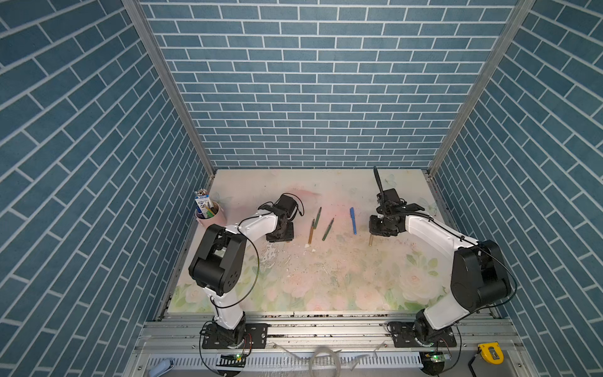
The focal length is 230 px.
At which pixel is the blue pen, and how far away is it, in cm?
(352, 214), 105.6 cm
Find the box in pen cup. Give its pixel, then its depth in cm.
(202, 196), 87.1 cm
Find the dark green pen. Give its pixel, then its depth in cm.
(315, 224), 102.4 cm
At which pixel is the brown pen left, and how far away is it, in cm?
(312, 228), 100.5 cm
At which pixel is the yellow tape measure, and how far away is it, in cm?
(492, 352), 70.7 cm
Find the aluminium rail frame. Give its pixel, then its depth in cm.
(300, 344), 74.4 cm
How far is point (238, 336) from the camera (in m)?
0.659
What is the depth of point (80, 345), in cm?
56.2
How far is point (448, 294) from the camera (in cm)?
54.6
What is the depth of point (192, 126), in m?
1.042
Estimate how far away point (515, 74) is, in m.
0.757
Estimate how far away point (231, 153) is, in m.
1.181
